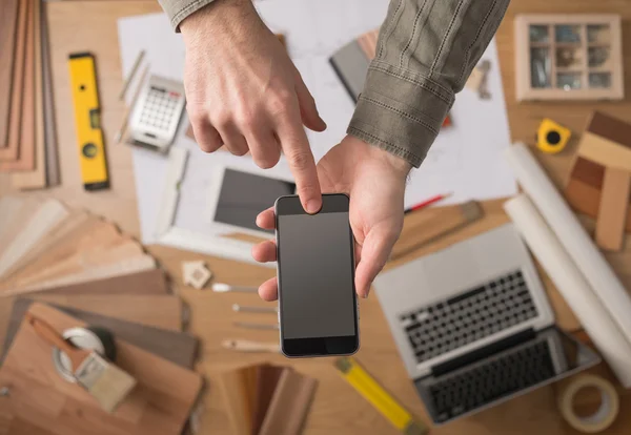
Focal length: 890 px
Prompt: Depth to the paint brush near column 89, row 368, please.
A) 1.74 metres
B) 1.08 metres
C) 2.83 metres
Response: A

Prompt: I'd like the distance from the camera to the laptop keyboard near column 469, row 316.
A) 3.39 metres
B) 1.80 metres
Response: B

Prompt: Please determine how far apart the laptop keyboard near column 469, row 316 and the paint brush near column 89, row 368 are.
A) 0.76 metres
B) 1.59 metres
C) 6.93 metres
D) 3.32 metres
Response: A

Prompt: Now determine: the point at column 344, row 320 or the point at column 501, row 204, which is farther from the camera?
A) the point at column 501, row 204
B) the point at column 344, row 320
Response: A

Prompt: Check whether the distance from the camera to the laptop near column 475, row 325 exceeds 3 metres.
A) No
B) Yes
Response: A

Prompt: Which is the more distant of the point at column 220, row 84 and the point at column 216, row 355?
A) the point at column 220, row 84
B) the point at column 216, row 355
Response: B

